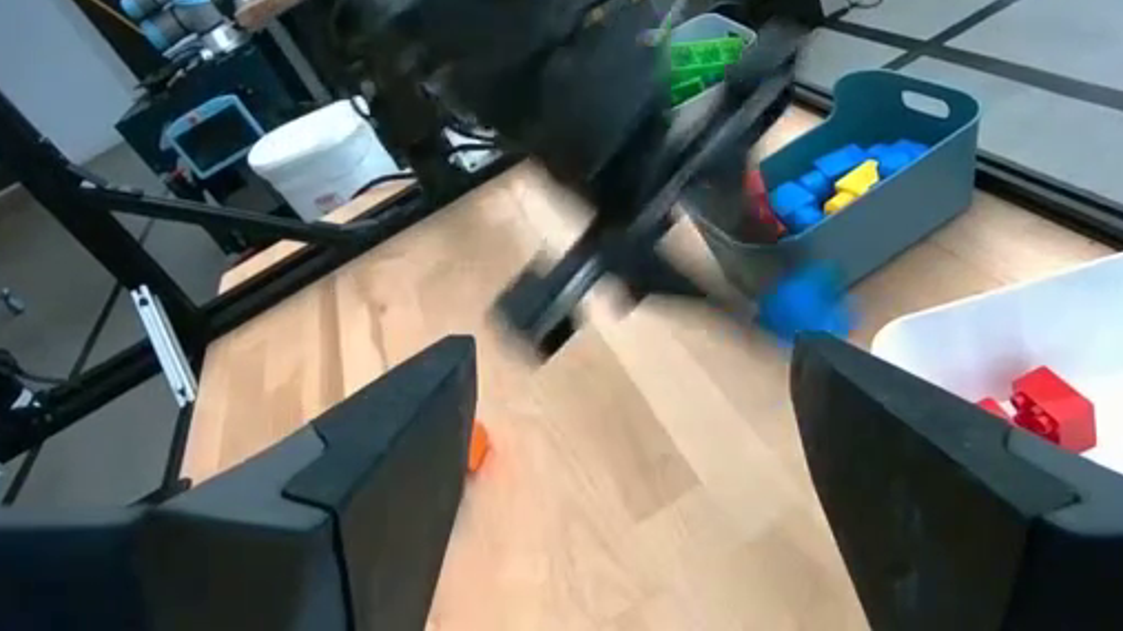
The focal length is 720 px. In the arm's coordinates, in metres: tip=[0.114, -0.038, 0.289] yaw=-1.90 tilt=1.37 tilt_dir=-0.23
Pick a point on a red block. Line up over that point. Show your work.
Red block: pixel (1055, 408)
Where the gripper would land: below the image
Offset right in the image ≈ 0.121 m
Offset up in the image ≈ 0.160 m
Image right, in the arm's axes = (cos(yaw), sin(yaw)) = (cos(-1.90), sin(-1.90)) = (-0.323, -0.946)
Image up, in the arm's axes = (-sin(yaw), cos(yaw)) = (0.946, -0.323)
Move = offset right × image right + offset up × image up = 0.121 × (-0.323, -0.946) + 0.160 × (0.946, -0.323) = (0.112, -0.166) m
Goal = tip + move = (0.114, -0.038) + (0.112, -0.166) = (0.226, -0.204) m
Distance to move = √(0.112² + (-0.166)²) = 0.200 m
Lined up to begin with (within 0.02 m)? 0.200 ≥ 0.02, so no
